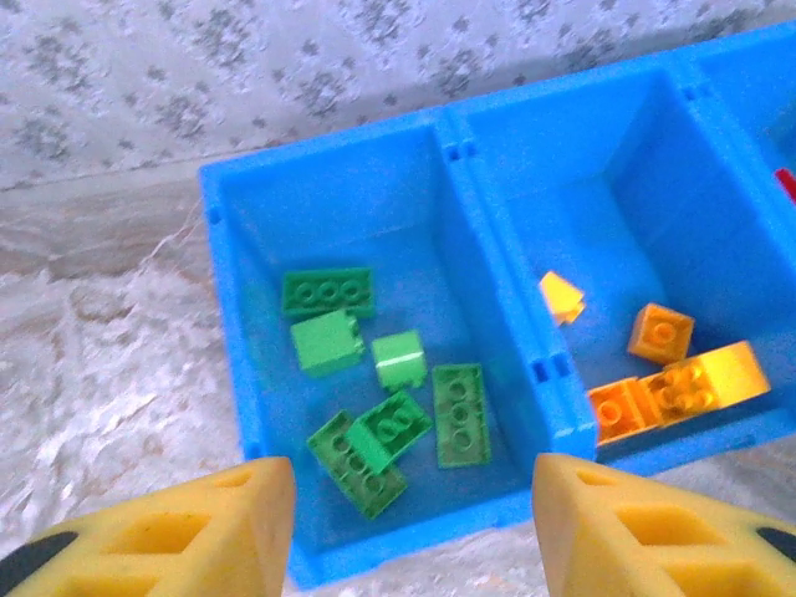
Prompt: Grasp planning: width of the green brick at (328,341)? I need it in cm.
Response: 4cm

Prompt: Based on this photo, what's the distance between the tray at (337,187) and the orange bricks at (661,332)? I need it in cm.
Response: 24cm

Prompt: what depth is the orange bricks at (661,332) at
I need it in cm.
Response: 34cm

